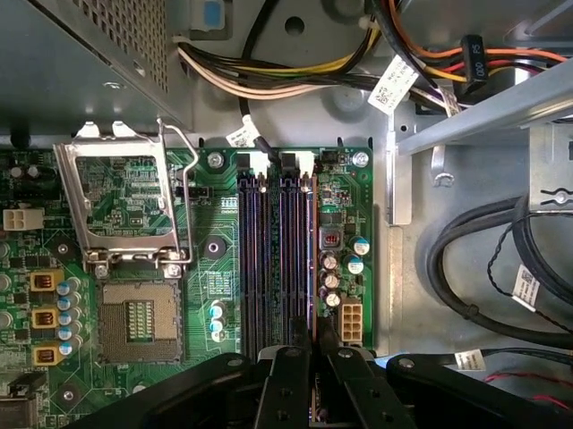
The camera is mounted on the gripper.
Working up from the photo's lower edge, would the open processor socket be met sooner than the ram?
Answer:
yes
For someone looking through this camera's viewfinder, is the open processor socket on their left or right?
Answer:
left
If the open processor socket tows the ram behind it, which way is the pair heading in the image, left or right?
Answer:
left
